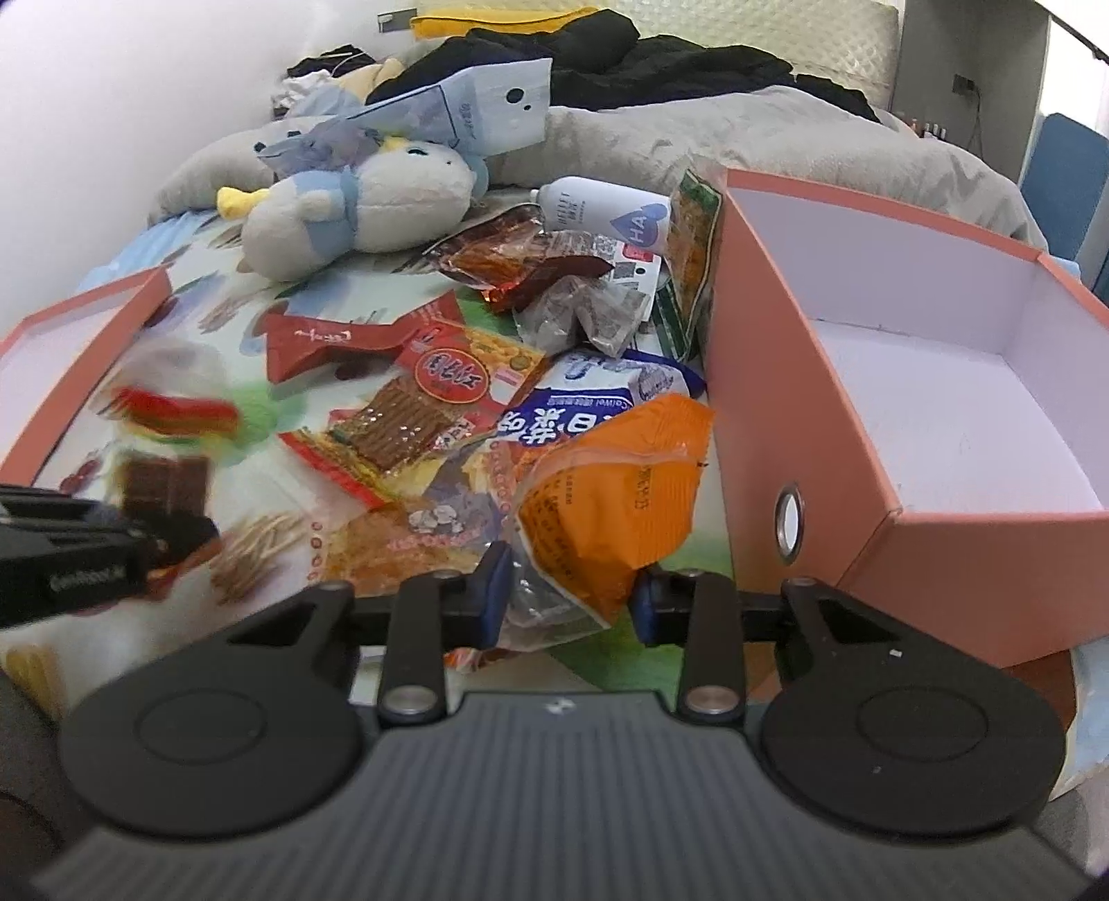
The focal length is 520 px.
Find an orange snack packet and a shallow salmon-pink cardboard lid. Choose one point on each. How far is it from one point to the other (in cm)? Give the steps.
Orange snack packet: at (606, 504), depth ≈ 12.0 cm
Shallow salmon-pink cardboard lid: at (136, 295), depth ≈ 36.3 cm
Difference in the image plane ≈ 45.2 cm
Depth difference = 36.3 − 12.0 = 24.3 cm
Distance = √(difference in the image plane² + depth difference²) = √(45.2² + 24.3²) = 51.3 cm
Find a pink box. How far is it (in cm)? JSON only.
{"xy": [906, 370], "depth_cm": 33.4}
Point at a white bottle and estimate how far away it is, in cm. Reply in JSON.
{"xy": [625, 214], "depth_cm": 42.2}
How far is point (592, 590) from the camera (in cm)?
12.3
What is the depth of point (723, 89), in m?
0.67
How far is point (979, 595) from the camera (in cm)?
10.9
